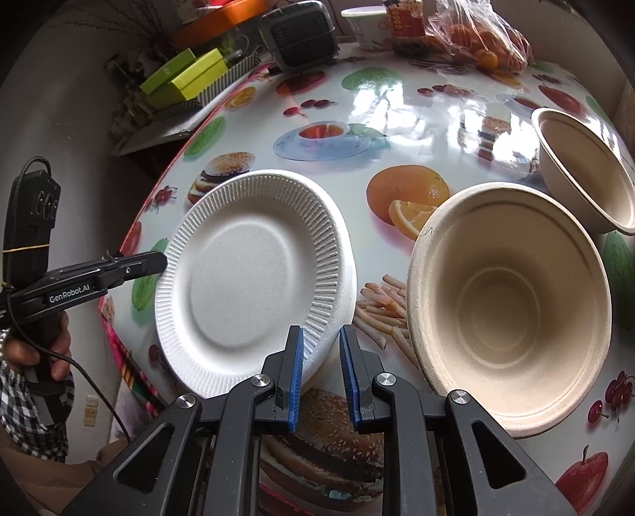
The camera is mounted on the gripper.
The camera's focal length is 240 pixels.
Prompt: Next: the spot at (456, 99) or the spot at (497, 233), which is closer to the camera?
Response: spot at (497, 233)

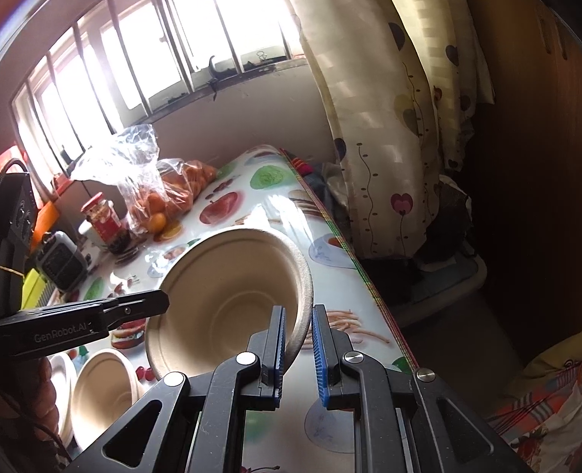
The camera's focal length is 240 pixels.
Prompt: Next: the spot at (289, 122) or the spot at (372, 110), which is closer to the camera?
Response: spot at (372, 110)

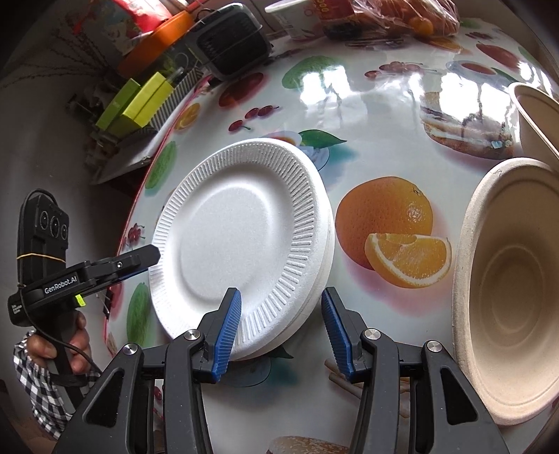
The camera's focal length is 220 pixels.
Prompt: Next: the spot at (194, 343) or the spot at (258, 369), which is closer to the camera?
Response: spot at (194, 343)

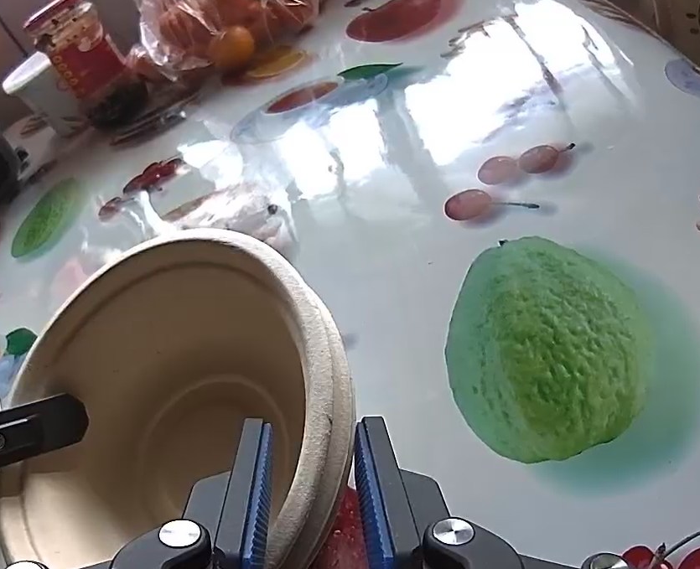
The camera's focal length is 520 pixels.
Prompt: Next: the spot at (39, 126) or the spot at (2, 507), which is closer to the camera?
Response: spot at (2, 507)

